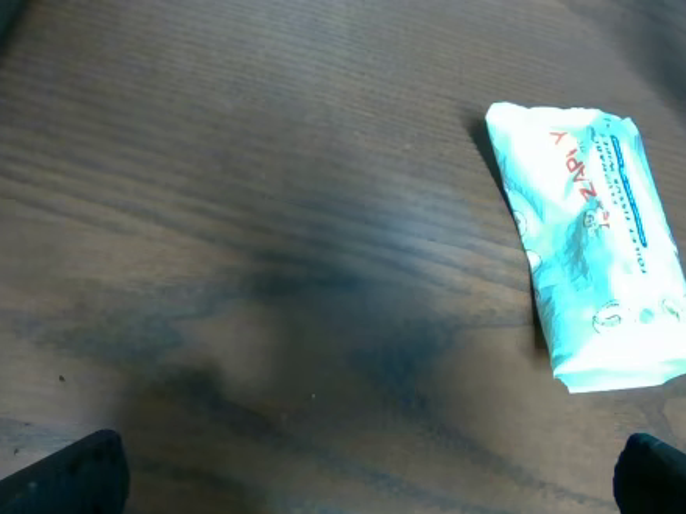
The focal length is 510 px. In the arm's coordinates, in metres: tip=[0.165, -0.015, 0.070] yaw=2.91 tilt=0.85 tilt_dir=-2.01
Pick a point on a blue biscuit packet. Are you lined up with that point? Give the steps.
Blue biscuit packet: at (630, 337)
Spot straight below the gripper: (308, 467)
Error right in the image ≈ 0.109 m
Error up in the image ≈ 0.045 m
Image right, in the arm's axes = (cos(yaw), sin(yaw)) = (cos(2.91), sin(2.91)) = (-0.973, 0.230)
Image up, in the arm's axes = (-sin(yaw), cos(yaw)) = (-0.230, -0.973)
Move = error right × image right + error up × image up = 0.109 × (-0.973, 0.230) + 0.045 × (-0.230, -0.973) = (-0.116, -0.019) m
Target = tip + move = (0.165, -0.015) + (-0.116, -0.019) = (0.049, -0.034) m
Distance to move = √((-0.116)² + (-0.019)²) = 0.118 m
Lined up (within 0.02 m)? 0.118 ≥ 0.02, so no
